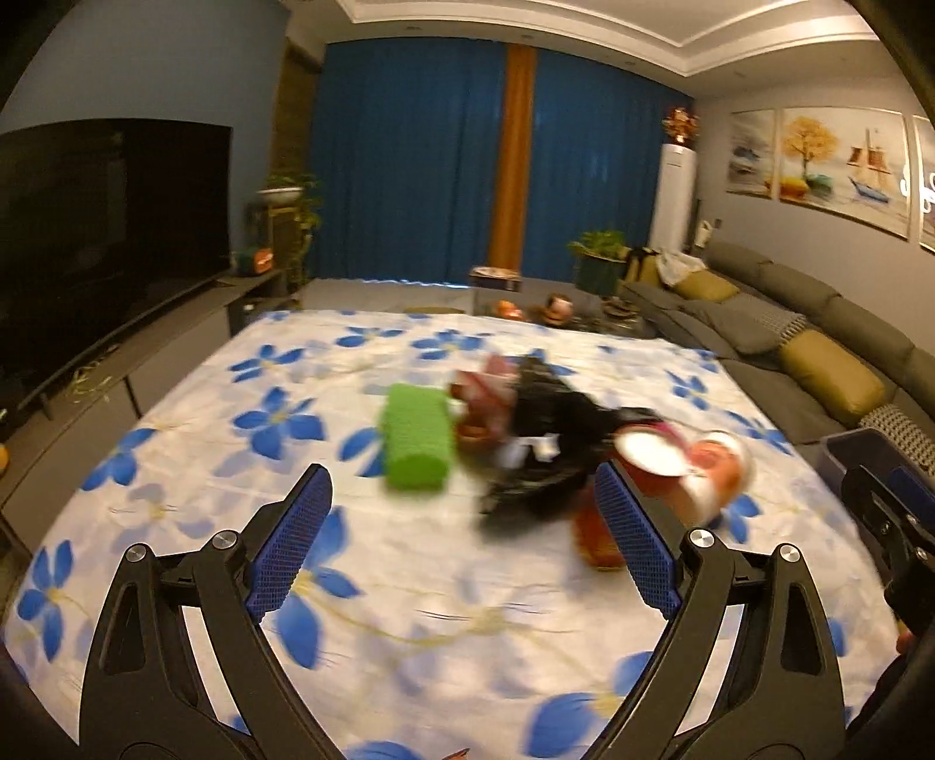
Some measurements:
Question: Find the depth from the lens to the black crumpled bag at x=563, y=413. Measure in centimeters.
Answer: approx. 25.1 centimeters

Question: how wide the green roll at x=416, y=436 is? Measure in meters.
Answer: approx. 0.058 meters

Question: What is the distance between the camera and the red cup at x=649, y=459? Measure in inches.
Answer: approx. 7.2 inches

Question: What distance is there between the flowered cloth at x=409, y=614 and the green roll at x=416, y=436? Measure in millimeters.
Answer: approx. 133 millimeters

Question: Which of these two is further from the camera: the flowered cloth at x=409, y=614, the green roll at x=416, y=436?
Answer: the green roll

